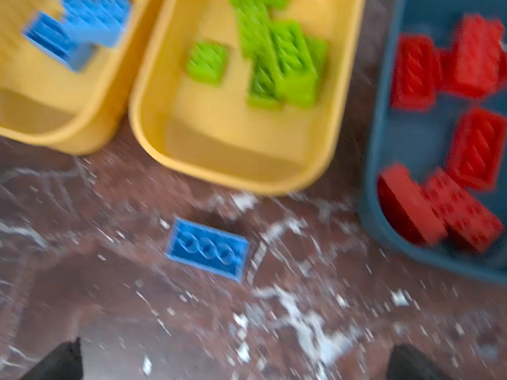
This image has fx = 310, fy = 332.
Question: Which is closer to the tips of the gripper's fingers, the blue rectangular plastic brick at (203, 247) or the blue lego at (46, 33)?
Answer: the blue rectangular plastic brick

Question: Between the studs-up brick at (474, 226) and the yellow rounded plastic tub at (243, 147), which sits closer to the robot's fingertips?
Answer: the yellow rounded plastic tub

